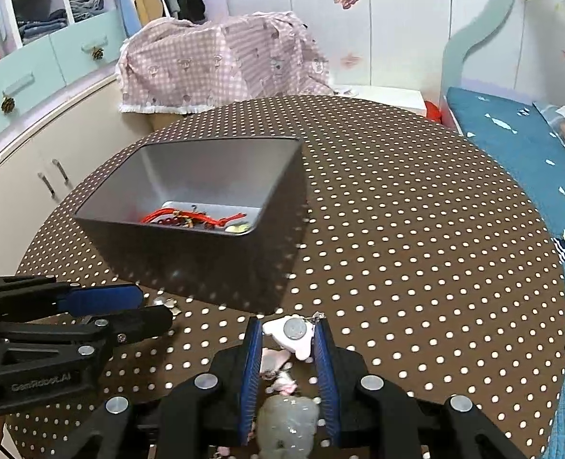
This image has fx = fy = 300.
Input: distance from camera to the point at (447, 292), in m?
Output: around 0.166 metres
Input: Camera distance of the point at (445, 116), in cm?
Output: around 117.5 centimetres
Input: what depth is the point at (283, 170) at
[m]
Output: around 0.162 metres
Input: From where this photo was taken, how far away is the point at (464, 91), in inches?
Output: around 45.6 inches
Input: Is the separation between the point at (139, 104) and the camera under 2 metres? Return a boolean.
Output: true
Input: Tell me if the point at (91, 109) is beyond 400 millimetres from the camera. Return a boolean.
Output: true
